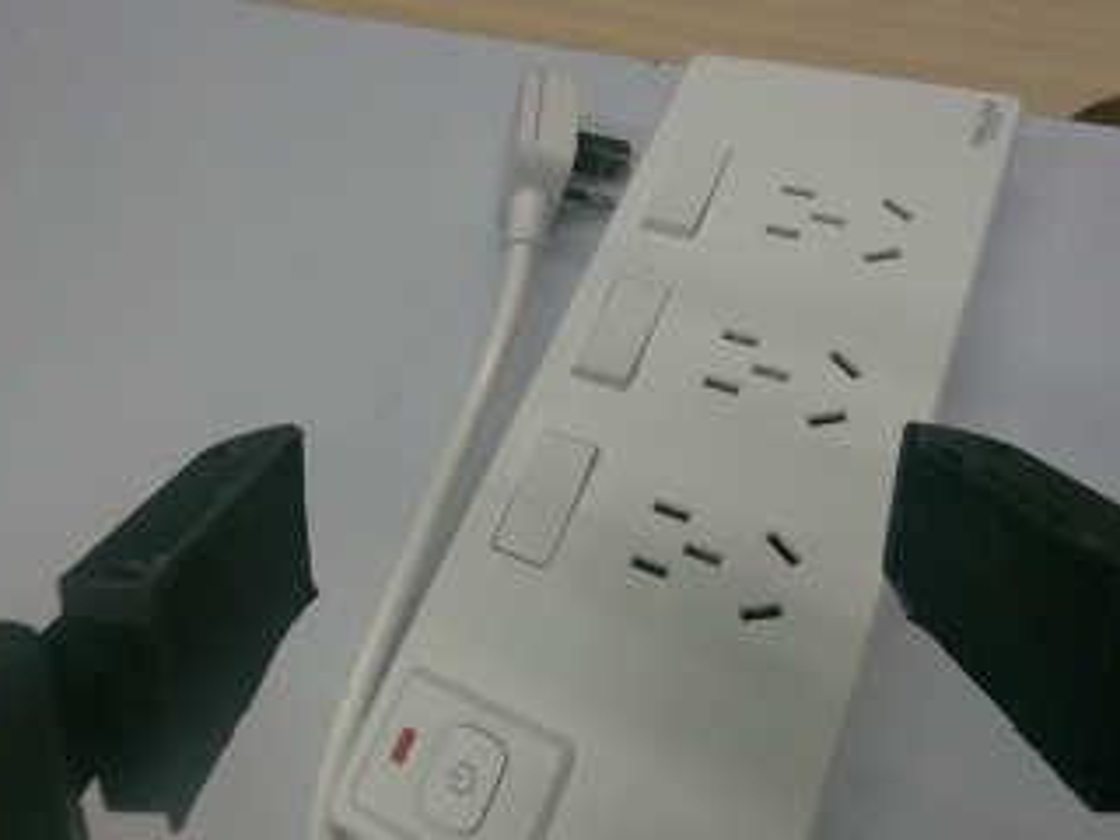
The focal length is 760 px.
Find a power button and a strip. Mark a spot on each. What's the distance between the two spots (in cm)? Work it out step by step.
Power button: at (467, 771), depth ≈ 14.7 cm
Strip: at (768, 435), depth ≈ 16.3 cm
Difference in the image plane ≈ 9.1 cm
Depth difference = 16.3 − 14.7 = 1.6 cm
Straight-line distance = √(difference in the image plane² + depth difference²) = √(9.1² + 1.6²) = 9.2 cm
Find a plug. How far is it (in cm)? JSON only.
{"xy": [547, 148], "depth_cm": 20.2}
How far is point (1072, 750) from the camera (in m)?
0.07
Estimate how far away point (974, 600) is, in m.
0.08
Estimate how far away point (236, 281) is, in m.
0.25
